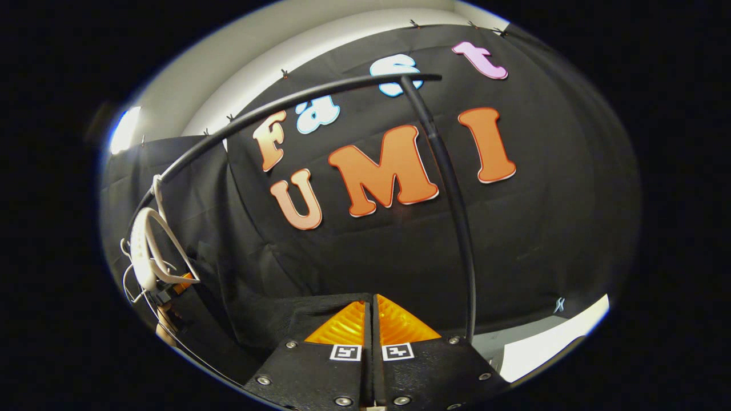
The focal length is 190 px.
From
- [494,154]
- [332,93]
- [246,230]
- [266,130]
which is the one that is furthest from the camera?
[246,230]

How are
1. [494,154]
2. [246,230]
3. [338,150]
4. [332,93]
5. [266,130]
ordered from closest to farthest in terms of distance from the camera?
1. [332,93]
2. [494,154]
3. [338,150]
4. [266,130]
5. [246,230]

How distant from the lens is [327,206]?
84.4 cm

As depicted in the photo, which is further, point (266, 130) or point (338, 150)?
point (266, 130)

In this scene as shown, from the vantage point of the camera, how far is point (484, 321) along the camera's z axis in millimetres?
739

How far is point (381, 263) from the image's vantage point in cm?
82.8

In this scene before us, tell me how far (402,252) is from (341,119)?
734 mm

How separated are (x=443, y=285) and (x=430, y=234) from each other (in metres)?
0.317

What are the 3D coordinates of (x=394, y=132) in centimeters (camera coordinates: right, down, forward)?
(10.5, -34.8, 65.6)

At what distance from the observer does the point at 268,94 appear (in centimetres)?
84.5

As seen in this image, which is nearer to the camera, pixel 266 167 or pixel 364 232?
pixel 364 232

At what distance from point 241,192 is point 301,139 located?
0.697 metres

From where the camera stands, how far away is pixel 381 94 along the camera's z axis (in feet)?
2.107

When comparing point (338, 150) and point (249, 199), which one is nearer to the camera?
point (338, 150)

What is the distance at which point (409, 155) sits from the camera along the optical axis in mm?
663

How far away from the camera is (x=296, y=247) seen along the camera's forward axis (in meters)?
1.008

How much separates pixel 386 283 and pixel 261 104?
1473 millimetres

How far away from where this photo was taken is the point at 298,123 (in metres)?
0.802

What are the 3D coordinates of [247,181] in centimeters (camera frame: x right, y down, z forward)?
(-82.4, -21.7, 103.7)

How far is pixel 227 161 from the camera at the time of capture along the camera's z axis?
108.1 centimetres

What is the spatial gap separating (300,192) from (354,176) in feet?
1.029

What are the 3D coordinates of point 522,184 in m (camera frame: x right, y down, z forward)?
(0.642, -0.119, 0.552)

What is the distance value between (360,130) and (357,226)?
1.575 feet
